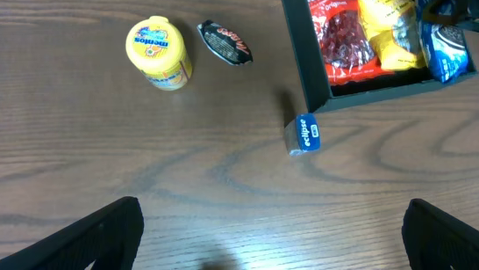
Would the lid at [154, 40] be to the left of the fingers in this picture? Write 1 for yes and 0 for no. Answer: 1
Is the black snack packet located left or right of the gripper in the camera view? Answer: left
Quick check: if the gripper pushes 40 cm straight ahead, do the fingertips stop short of the lid? Write 1 for yes and 0 for no. Answer: 0
